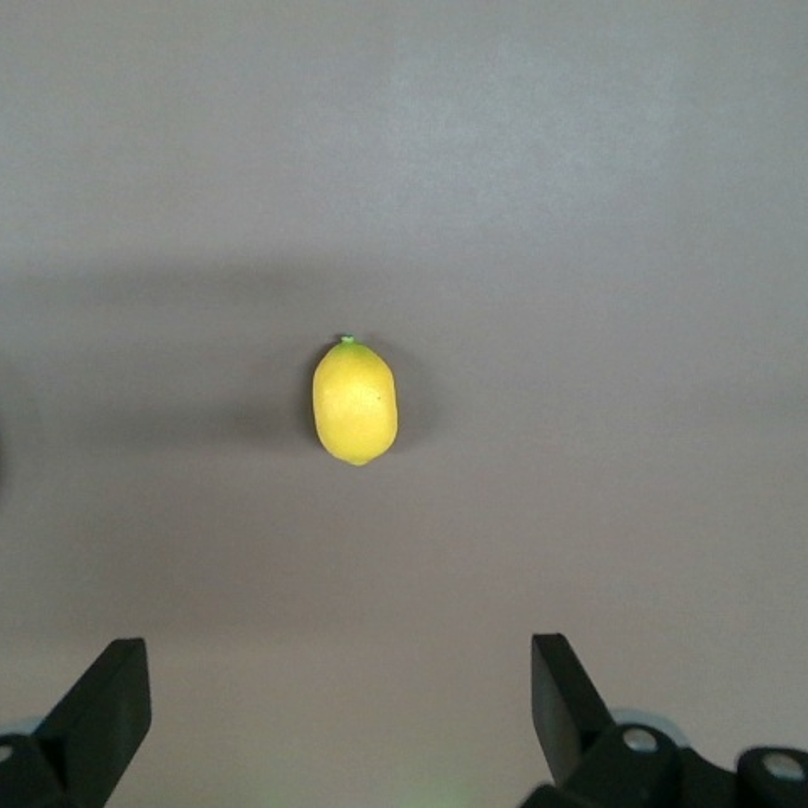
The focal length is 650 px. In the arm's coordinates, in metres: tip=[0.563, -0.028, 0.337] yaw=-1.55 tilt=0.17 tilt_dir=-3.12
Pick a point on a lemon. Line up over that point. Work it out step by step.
Lemon: at (356, 416)
Spot straight below the gripper: (363, 374)
Error right in the image ≈ -0.006 m
Error up in the image ≈ -0.029 m
Image right, in the arm's axes = (cos(yaw), sin(yaw)) = (cos(-1.55), sin(-1.55)) = (0.021, -1.000)
Image up, in the arm's axes = (-sin(yaw), cos(yaw)) = (1.000, 0.021)
Move = error right × image right + error up × image up = -0.006 × (0.021, -1.000) + (-0.029) × (1.000, 0.021) = (-0.029, 0.005) m
New position = tip + move = (0.563, -0.028) + (-0.029, 0.005) = (0.534, -0.023) m
Distance to move = √((-0.029)² + 0.005²) = 0.029 m
Lined up already (within 0.02 m)? 0.029 ≥ 0.02, so no
